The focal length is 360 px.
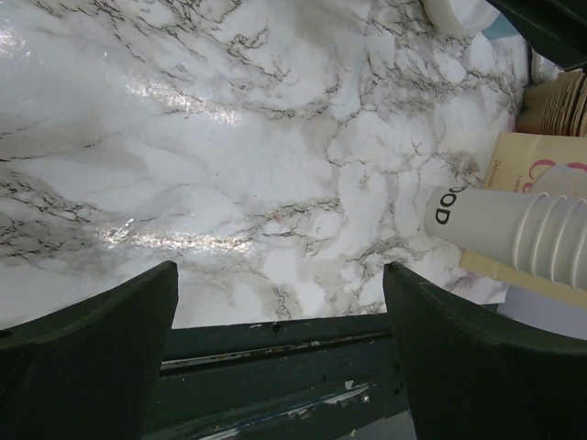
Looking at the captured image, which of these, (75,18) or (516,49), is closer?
(75,18)

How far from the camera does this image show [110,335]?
9.4 cm

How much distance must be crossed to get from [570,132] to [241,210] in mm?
483

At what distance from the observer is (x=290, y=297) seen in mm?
322

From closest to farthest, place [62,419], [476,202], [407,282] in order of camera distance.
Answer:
[62,419] → [407,282] → [476,202]

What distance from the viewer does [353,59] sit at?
11.86 inches

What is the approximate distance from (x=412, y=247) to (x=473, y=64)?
233mm

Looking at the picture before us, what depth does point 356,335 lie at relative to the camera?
0.414 meters

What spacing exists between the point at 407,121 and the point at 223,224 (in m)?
0.229

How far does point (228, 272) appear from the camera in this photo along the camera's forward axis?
10.75 inches

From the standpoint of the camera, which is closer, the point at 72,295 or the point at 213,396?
the point at 72,295

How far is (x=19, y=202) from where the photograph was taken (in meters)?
0.179

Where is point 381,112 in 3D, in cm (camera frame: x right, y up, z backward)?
(8.1, 10.6, -34.0)

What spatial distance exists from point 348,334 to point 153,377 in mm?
307

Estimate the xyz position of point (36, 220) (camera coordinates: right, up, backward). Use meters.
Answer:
(-0.136, 0.002, -0.186)

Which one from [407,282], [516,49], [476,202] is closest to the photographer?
[407,282]

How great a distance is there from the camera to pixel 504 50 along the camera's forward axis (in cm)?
47.2

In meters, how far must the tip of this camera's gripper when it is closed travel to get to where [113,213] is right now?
0.120

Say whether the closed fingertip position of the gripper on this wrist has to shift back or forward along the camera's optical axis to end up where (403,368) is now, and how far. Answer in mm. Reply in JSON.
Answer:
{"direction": "back", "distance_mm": 25}

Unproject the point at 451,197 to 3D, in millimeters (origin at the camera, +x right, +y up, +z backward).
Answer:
(182, 31, -418)

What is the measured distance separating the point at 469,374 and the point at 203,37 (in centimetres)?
22.4

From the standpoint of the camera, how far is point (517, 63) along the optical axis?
1.657ft

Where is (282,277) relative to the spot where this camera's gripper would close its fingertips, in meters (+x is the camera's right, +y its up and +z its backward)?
(-0.006, -0.027, -0.161)

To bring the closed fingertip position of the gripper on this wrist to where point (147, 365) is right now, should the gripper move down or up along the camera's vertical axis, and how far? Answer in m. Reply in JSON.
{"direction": "down", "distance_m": 0.028}

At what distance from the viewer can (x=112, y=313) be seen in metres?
0.095

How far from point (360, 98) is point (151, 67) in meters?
0.183

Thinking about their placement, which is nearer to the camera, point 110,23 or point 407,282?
point 407,282
